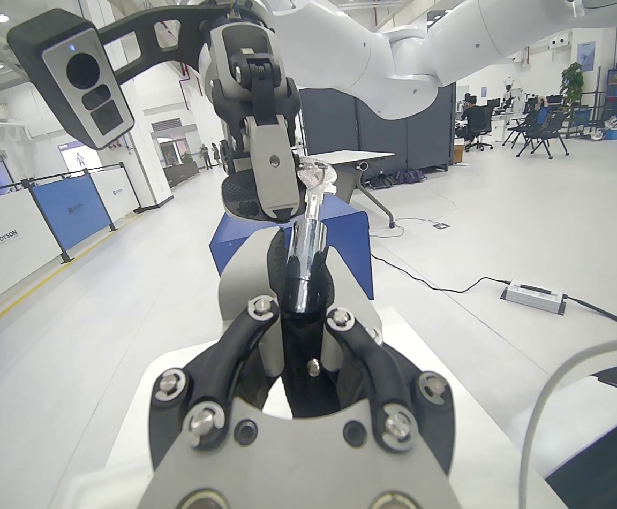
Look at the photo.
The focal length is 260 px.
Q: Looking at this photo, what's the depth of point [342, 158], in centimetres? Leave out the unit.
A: 253.1
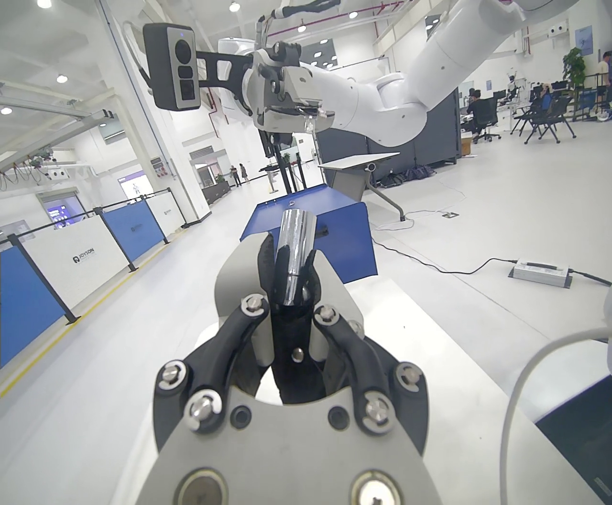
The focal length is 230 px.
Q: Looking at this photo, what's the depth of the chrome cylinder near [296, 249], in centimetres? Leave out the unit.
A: 11.4
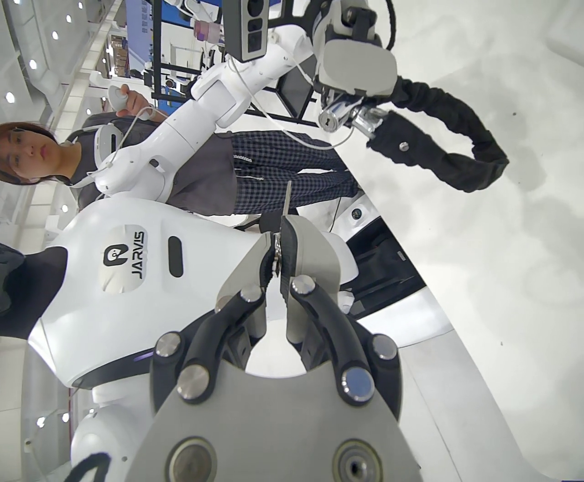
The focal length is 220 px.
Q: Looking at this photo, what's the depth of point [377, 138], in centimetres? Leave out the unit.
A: 17.2
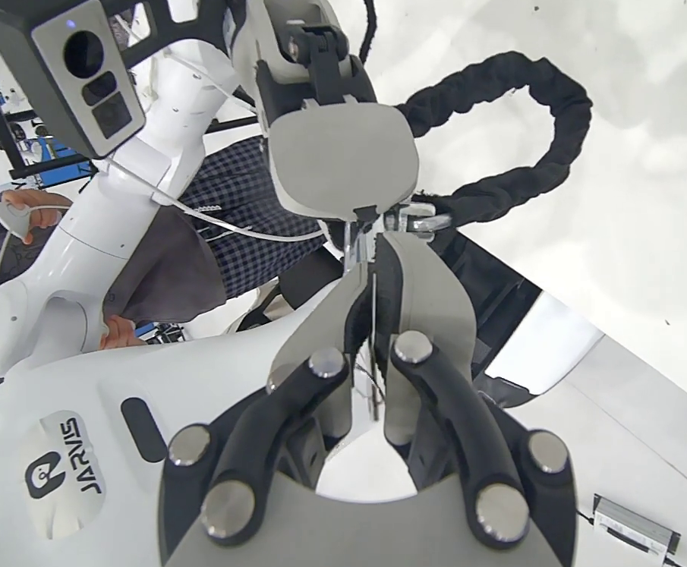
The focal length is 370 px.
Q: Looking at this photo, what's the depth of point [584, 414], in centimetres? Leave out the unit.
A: 122.9
